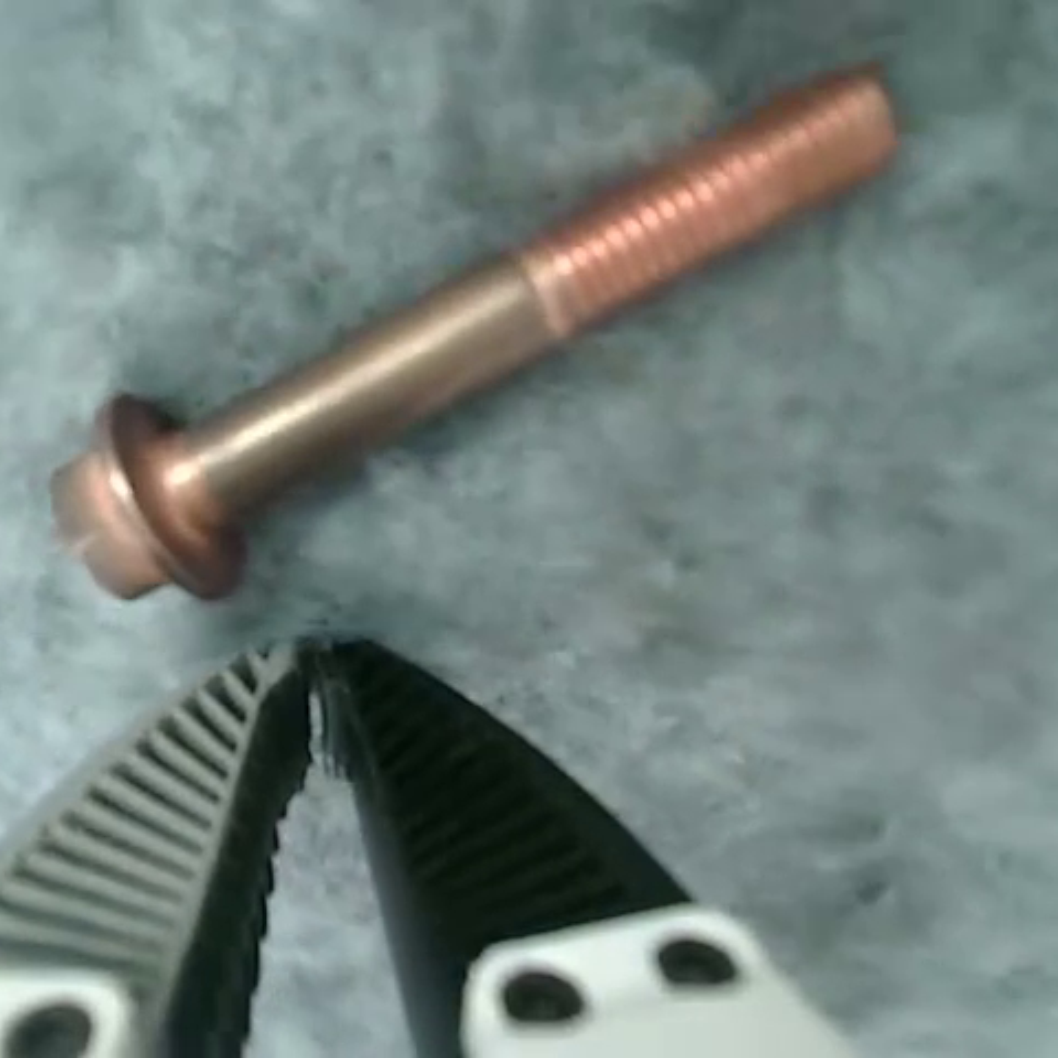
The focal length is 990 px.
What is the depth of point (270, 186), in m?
0.092
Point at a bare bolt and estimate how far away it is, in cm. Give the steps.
Position in the image: (459, 364)
Opposite edges: (81, 552), (805, 85)
Span in the image = sqrt((805 - 81)^2 + (552 - 85)^2) = 862 px
Actual span: about 7.9 cm
Distance = focal length * actual span / span in the image = 990 * 7.9 / 862 = 9.1 cm
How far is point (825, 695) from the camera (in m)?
0.119
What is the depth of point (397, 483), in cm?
10.7
